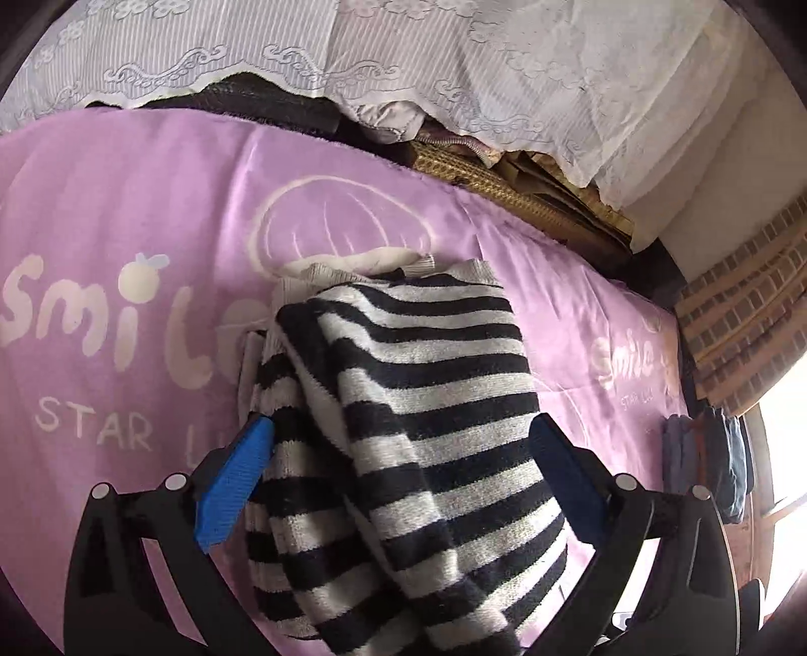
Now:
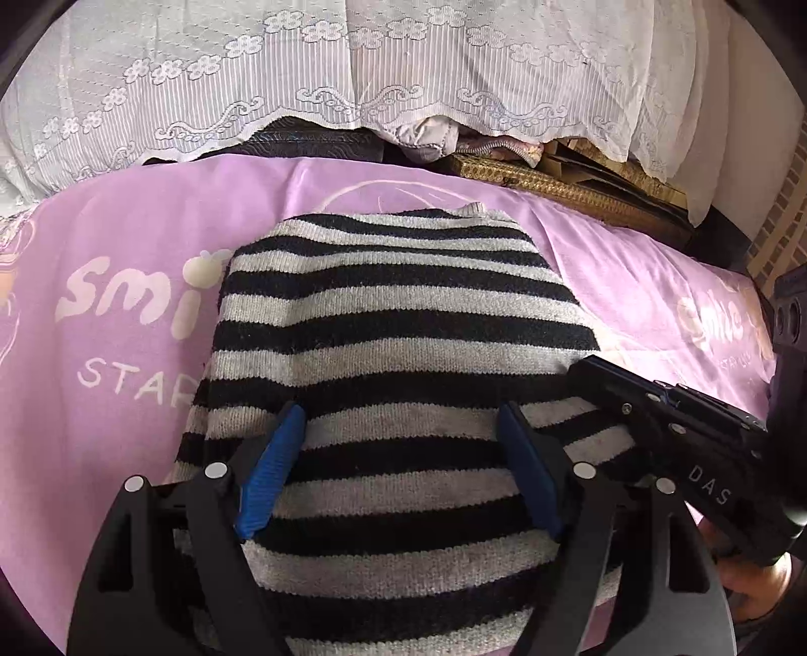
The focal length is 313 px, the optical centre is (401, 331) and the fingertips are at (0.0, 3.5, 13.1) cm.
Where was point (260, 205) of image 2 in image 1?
[201, 191]
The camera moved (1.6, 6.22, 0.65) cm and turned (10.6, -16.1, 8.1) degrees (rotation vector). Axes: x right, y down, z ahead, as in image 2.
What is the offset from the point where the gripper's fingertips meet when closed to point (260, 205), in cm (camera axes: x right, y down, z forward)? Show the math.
Match in image 1: (201, 191)
Lens distortion: large, but it mostly cancels out here
Corrected for the turn = (201, 191) rotated by (-10.6, 16.1, -8.1) degrees = (304, 287)
Shift in y = 287 - 205 = 82 px
Pixels from centre = 287 - 331 = -44 px
Depth = (focal length * move down - pixels from centre * move ahead) / shift = (313 * 6.22 - (-44) * 0.65) / 82 = (1946.86 - (-28.6)) / 82 = 1975.46 / 82 = 24.1 cm
Right of the camera ~ -12.5 cm
Down from the camera ~ -11.2 cm
Offset = (right, down, depth) - fingertips = (-12.5, -11.2, 24.1) - (0.0, 3.5, 13.1) = (-12.5, -14.7, 11.0) cm
Between the fingers? no
